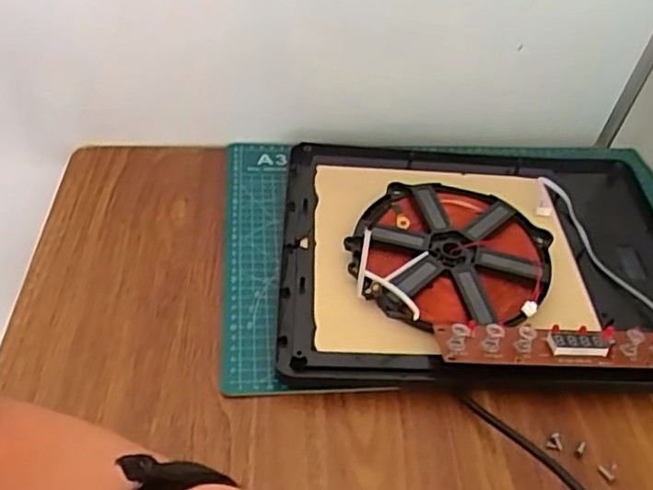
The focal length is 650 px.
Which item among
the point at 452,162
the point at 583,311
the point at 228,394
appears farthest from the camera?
the point at 452,162

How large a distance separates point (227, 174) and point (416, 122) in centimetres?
25.2

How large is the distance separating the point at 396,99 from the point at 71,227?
36.2 centimetres

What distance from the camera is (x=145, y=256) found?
0.544 meters

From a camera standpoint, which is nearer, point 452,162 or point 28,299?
point 28,299

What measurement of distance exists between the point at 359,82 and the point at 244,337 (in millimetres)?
325

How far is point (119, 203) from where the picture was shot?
1.947 feet

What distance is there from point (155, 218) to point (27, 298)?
0.121 metres

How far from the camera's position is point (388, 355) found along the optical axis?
0.470m

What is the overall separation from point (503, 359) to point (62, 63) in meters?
0.509

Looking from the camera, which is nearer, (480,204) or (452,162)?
(480,204)

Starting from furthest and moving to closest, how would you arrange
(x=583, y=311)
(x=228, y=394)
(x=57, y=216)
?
1. (x=57, y=216)
2. (x=583, y=311)
3. (x=228, y=394)

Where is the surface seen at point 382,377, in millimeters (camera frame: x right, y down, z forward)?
(40, 93, 457)

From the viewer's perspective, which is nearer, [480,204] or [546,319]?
[546,319]

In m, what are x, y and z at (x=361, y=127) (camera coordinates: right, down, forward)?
(0.041, -0.136, 0.756)

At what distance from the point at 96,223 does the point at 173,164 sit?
107 mm

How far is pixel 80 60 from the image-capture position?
0.654 metres

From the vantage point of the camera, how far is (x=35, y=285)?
52.1 centimetres

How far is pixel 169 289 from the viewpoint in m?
0.525

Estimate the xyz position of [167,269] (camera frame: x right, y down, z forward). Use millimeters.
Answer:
(-130, 20, 541)

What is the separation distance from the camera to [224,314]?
0.507 metres

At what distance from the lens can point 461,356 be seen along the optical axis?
450 millimetres

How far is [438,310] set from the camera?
1.630ft
